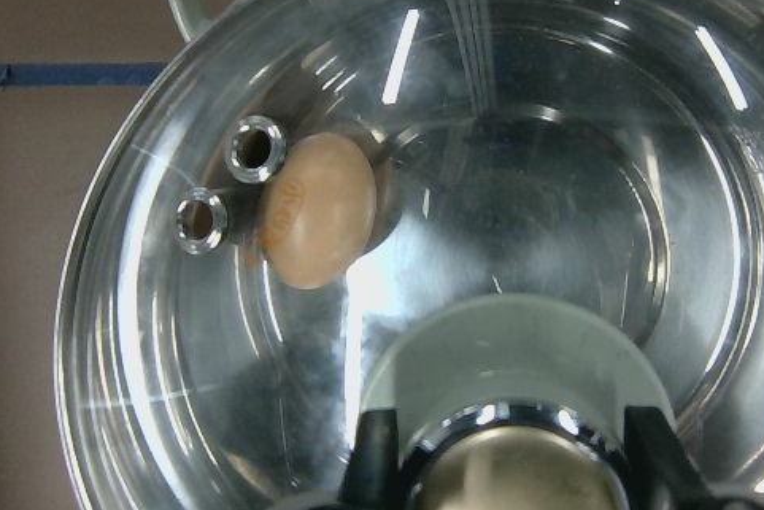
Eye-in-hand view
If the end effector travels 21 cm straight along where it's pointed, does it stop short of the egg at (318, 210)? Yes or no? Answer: No
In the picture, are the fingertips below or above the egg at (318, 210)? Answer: The fingertips appear below the egg at (318, 210) in the picture.
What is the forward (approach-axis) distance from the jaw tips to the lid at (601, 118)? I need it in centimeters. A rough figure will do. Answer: 13 cm in the pointing direction.
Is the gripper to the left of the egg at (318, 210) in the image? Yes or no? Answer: No
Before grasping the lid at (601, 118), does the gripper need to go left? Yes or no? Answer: No
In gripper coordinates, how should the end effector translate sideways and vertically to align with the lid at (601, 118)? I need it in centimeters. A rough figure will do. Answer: Shift 4 cm right and 7 cm up.
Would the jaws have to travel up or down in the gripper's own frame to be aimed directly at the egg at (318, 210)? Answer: You'd move up.
